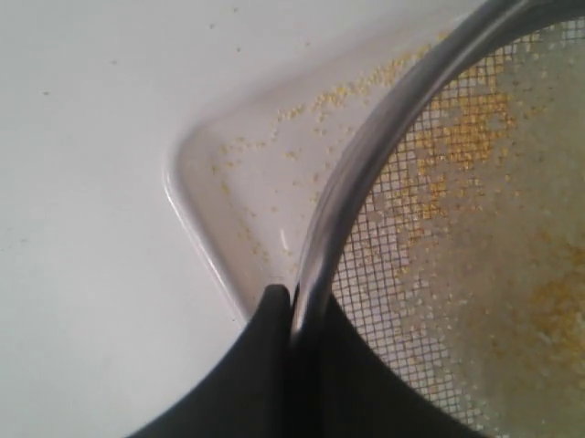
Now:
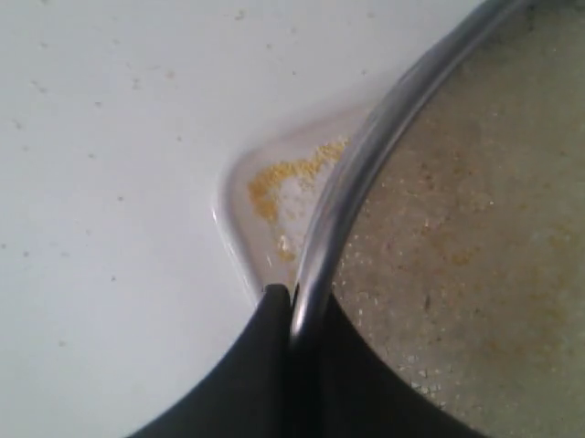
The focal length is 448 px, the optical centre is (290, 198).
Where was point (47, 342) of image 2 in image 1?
[30, 329]
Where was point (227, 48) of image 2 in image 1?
[184, 32]
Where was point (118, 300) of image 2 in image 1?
[96, 285]
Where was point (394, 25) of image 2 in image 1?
out of view
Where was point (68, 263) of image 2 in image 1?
[44, 251]
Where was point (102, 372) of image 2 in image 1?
[86, 356]
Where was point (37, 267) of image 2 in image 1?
[15, 257]
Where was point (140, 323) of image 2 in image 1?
[119, 306]
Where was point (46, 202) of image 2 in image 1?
[18, 192]
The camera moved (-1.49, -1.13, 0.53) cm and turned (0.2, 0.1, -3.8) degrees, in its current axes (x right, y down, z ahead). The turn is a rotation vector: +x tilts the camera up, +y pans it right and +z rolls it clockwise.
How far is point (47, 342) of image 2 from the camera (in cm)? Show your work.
In image 1: (30, 329)
Lens distortion: small
Without the rotation = (30, 329) rotated by (-0.2, -0.1, 3.8) degrees = (21, 313)
Disparity in y = 313 − 342 = -29 px
Pixels from centre = 313 − 198 = 115 px
Depth = (focal length × move down − pixels from centre × move ahead) ÷ disparity = (448 × (-1.13) − 115 × 0.53) ÷ (-29) = (-506.24 − 60.95) ÷ (-29) = -567.19 ÷ (-29) = 19.6 cm
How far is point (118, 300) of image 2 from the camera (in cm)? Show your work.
In image 1: (96, 285)
Lens distortion: small
Without the rotation = (96, 285) rotated by (-0.2, -0.1, 3.8) degrees = (90, 274)
Disparity in x = 90 − 118 = -28 px
Pixels from centre = 90 − 290 = -200 px
Depth = (focal length × move right − pixels from centre × move ahead) ÷ disparity = (448 × (-1.49) − (-200) × 0.53) ÷ (-28) = (-667.52 − (-106)) ÷ (-28) = -561.52 ÷ (-28) = 20.1 cm
